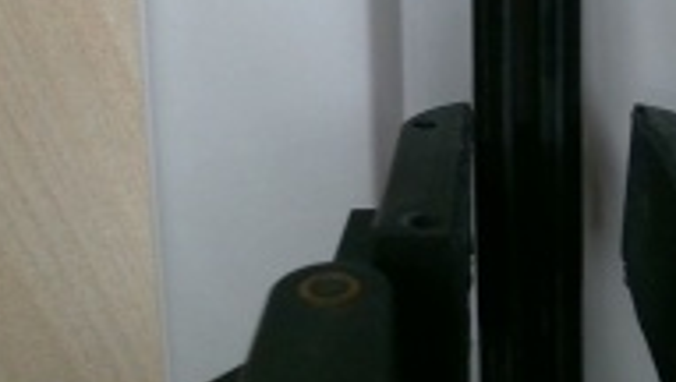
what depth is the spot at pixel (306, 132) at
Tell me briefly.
11.8 centimetres from the camera.
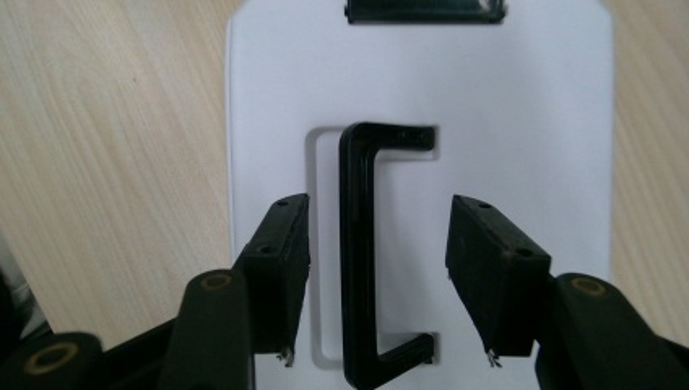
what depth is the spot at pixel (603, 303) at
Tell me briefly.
6.2 centimetres from the camera.
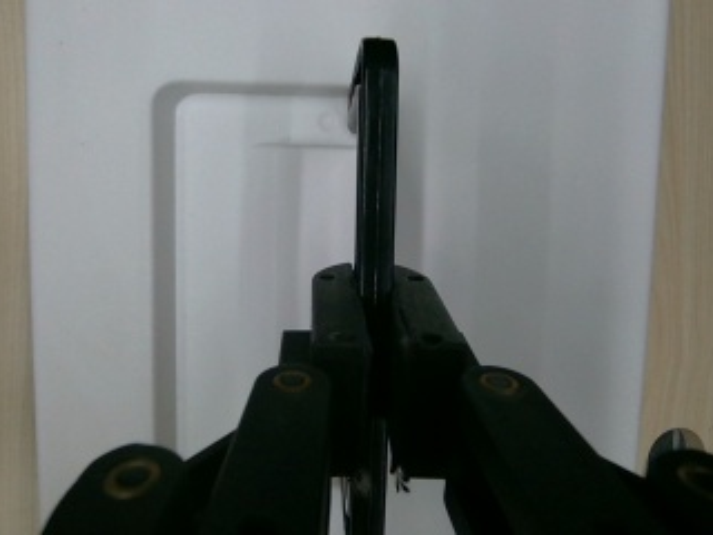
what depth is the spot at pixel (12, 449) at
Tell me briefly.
29.1 centimetres from the camera.
